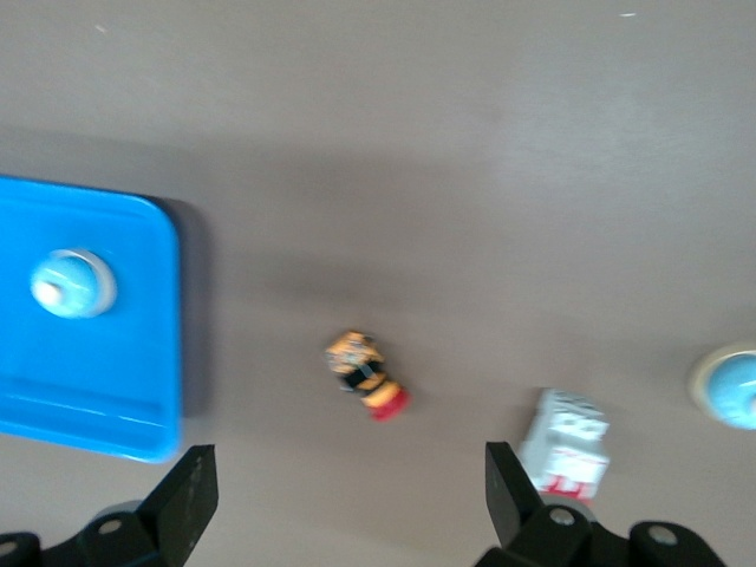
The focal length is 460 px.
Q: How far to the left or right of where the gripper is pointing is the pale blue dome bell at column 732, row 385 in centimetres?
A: 27.8 right
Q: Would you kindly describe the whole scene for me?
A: A blue tray on the left holds a pale blue, dome-shaped object, and a similar domed object is partly visible at the right edge. Between them are a small orange, black and red item and a white and grey boxy item with red markings. Two black gripper fingers reach in from the bottom of the view.
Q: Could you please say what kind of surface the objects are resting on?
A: They are resting on a plain, smooth grey surface.
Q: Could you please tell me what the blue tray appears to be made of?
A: Smooth, glossy plastic
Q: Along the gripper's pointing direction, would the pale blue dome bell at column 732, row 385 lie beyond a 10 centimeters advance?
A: Yes.
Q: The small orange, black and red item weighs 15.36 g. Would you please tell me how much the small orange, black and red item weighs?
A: It weighs 15.36 g.
